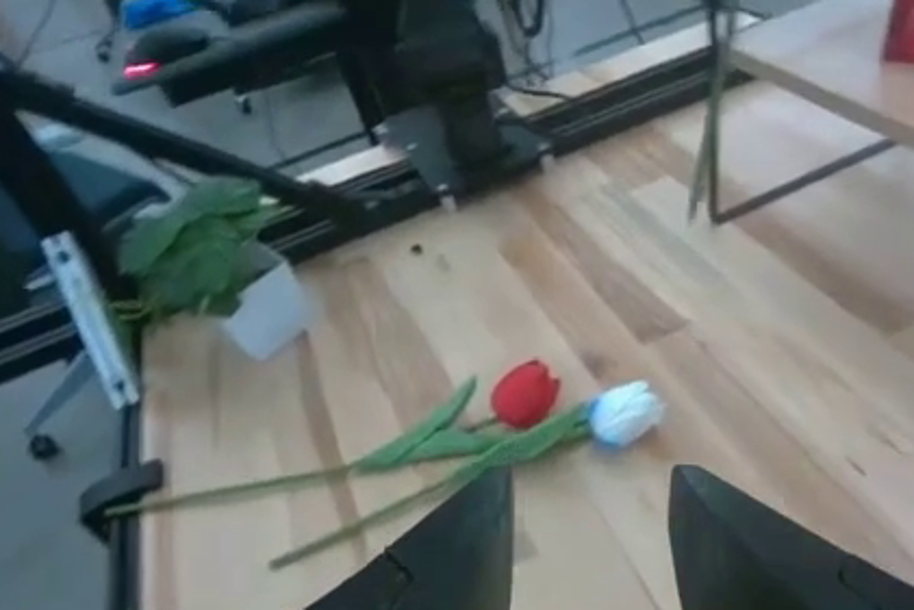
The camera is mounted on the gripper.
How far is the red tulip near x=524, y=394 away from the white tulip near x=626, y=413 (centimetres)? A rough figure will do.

7 centimetres

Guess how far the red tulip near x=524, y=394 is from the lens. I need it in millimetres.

455 millimetres

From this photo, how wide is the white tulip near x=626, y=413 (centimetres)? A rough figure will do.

5 centimetres

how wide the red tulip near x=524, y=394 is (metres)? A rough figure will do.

0.05 metres

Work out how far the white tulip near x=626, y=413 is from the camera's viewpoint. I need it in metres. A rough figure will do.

0.42 metres

